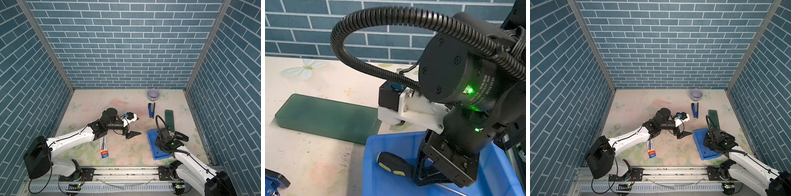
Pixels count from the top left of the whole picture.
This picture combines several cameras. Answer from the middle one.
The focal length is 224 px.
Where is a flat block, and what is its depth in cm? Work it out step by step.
Pixel: (329, 116)
Edges: (279, 108), (379, 128)
Span in the image = √((379 − 279)² + (128 − 108)²) = 102 px
True span ≈ 19.8 cm
Depth = focal length × true span ÷ span in the image = 224 × 19.8 ÷ 102 = 43.5 cm
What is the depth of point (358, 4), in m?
0.568
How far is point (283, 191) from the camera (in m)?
0.345
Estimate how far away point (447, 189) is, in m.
0.344
